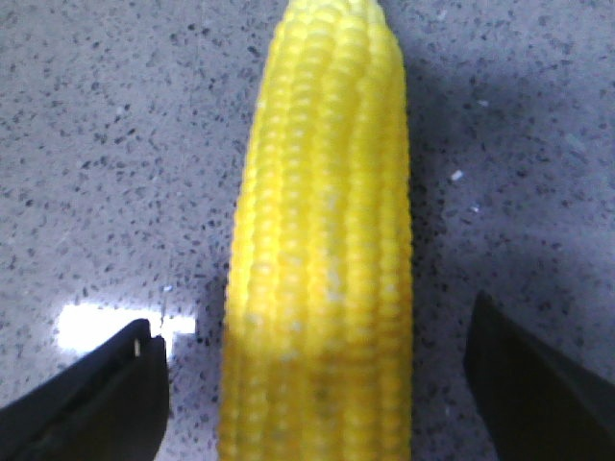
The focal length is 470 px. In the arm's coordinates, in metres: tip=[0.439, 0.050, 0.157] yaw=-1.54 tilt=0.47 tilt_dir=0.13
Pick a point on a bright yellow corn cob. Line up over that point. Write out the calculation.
Bright yellow corn cob: pixel (317, 359)
Spot straight below the gripper: (316, 349)
Offset right in the picture ≈ 0.001 m
Offset up in the picture ≈ 0.000 m
Picture right, in the arm's axes = (cos(yaw), sin(yaw)) = (cos(-1.54), sin(-1.54)) = (0.031, -1.000)
Picture up, in the arm's axes = (-sin(yaw), cos(yaw)) = (1.000, 0.031)
Move = offset right * picture right + offset up * picture up = 0.001 * (0.031, -1.000) + 0.000 * (1.000, 0.031) = (0.000, -0.001) m
Target = tip + move = (0.439, 0.050) + (0.000, -0.001) = (0.439, 0.049) m
Length of the move = sqrt(0.000^2 + (-0.001)^2) = 0.001 m
Lined up before moving (within 0.02 m)? 0.001 < 0.02, so yes
